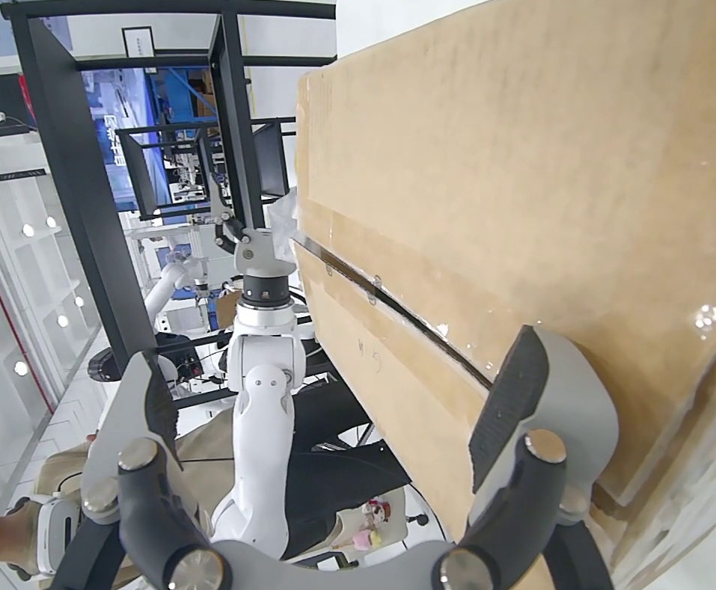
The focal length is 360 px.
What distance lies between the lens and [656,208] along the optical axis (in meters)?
0.073

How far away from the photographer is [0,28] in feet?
7.487

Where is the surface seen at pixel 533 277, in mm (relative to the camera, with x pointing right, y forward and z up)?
(50, 105, 4)

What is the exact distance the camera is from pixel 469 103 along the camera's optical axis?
11.9 centimetres

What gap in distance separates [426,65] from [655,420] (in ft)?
0.437

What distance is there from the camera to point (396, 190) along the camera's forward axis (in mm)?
169

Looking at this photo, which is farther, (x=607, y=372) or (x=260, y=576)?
(x=607, y=372)

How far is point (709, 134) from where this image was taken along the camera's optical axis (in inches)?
2.47

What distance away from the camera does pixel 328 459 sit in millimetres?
832

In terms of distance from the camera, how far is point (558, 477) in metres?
0.069

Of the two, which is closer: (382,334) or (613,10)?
(613,10)

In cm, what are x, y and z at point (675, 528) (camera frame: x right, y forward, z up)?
(10.3, 10.9, -7.5)

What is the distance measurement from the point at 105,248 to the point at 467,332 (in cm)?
78.2

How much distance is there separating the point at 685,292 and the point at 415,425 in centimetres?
14.9

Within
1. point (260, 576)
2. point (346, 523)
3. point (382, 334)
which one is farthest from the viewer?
point (346, 523)

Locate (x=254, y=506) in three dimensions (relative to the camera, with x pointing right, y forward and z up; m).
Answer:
(-0.134, 0.451, -0.274)

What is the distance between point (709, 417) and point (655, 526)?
0.044m

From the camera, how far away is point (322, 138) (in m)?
0.242

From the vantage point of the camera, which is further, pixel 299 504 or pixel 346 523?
pixel 346 523

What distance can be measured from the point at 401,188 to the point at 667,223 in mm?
108

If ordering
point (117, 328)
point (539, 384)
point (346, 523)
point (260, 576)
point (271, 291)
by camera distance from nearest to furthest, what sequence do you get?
point (260, 576), point (539, 384), point (271, 291), point (117, 328), point (346, 523)

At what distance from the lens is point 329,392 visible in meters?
0.926

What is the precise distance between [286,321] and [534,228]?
38.4cm
